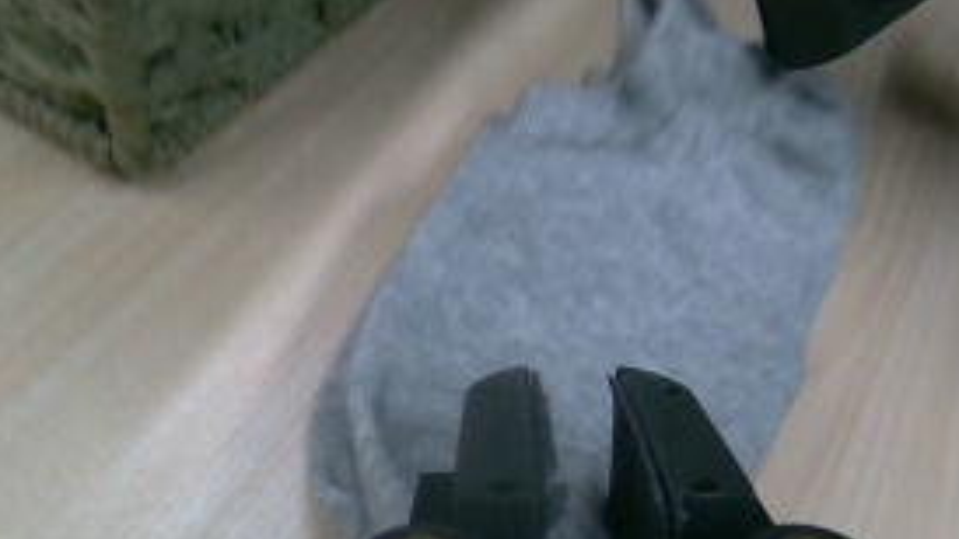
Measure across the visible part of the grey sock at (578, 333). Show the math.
True span ≈ 7.7 cm
Endpoints: (408, 245), (772, 434)
Apparent span = √((772 − 408)² + (434 − 245)²) = 410 px
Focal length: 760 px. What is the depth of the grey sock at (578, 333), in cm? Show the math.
Depth = focal length × true span / apparent span = 760 × 7.7 / 410 = 14.3 cm
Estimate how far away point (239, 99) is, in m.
0.15
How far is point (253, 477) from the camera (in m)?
0.12
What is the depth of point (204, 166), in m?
0.15
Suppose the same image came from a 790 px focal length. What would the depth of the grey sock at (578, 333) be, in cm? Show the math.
Depth = focal length × true span / apparent span = 790 × 7.7 / 410 = 14.8 cm
